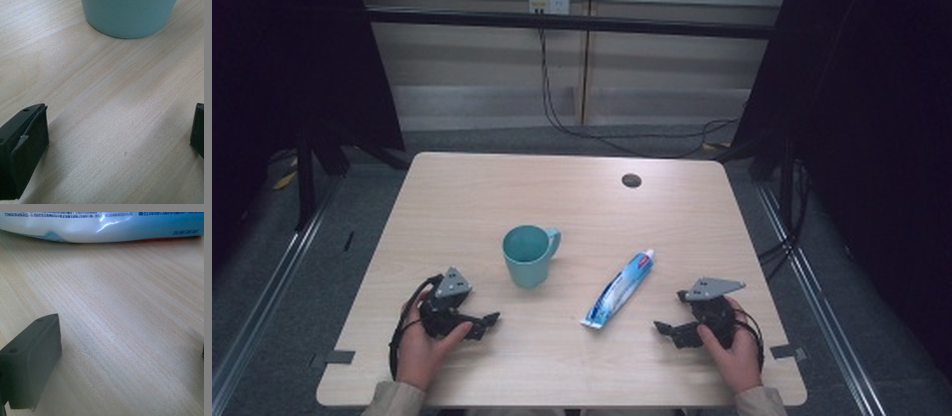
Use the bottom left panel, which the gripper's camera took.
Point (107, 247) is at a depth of 152 mm.
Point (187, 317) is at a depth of 113 mm.
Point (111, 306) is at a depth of 118 mm.
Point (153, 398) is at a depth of 90 mm.
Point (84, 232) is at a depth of 146 mm.
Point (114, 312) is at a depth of 116 mm.
